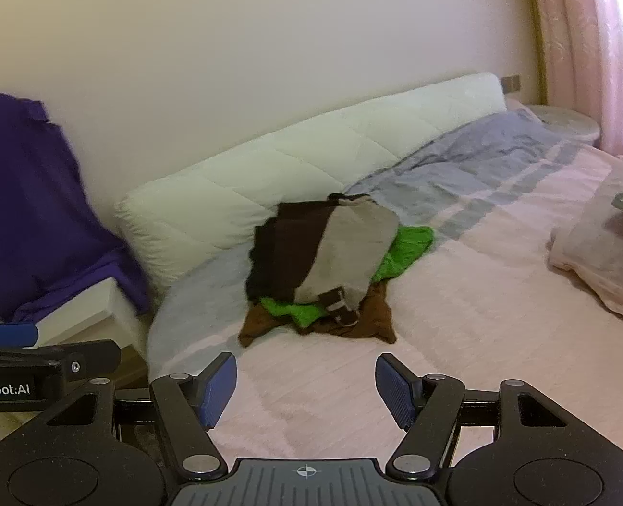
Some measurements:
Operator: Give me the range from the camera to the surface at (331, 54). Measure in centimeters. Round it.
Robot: 108 cm.
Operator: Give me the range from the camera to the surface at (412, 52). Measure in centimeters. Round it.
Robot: 120 cm.
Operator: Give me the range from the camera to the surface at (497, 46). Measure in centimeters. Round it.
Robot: 135 cm.
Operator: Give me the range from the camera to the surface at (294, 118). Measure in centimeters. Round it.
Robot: 111 cm.
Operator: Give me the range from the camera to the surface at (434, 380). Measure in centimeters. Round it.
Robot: 9 cm.
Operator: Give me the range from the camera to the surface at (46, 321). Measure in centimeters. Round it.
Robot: 76 cm.
